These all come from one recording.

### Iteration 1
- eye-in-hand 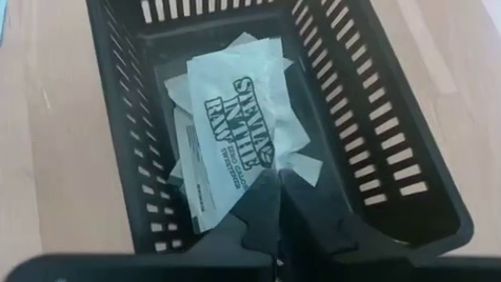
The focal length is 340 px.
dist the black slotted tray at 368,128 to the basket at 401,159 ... 2.1cm
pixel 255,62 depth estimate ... 11.6cm

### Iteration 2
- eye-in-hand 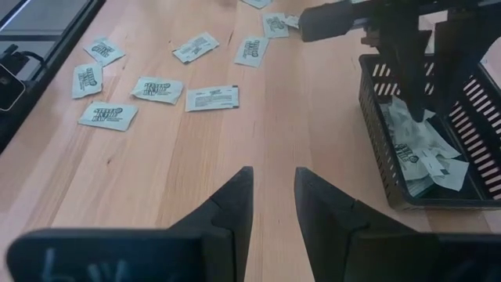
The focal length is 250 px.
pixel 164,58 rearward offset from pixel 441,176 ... 13.9cm
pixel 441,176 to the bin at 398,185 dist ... 5.4cm
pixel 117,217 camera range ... 22.7cm

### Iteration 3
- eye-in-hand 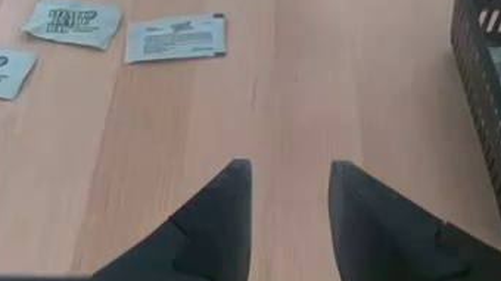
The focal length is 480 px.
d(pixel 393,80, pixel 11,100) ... 22.6cm
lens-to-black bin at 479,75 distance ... 23.4cm

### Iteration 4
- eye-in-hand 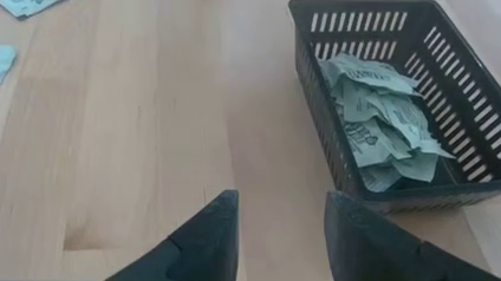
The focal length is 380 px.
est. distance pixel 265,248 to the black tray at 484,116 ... 15.7cm
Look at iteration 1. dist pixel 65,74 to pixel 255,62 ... 11.4cm
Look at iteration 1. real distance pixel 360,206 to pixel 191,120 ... 9.1cm

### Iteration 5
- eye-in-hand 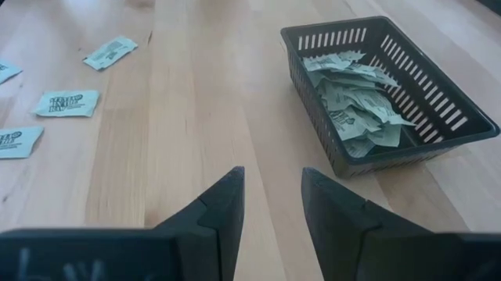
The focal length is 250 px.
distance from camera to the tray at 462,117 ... 18.9cm
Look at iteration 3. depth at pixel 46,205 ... 24.4cm
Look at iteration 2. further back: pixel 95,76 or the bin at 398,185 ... pixel 95,76
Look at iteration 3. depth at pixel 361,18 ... 30.5cm
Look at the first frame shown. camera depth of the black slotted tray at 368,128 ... 15.6cm
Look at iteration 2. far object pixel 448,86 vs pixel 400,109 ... pixel 400,109
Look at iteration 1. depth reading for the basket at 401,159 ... 14.2cm
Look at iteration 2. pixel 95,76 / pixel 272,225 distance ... 29.6cm
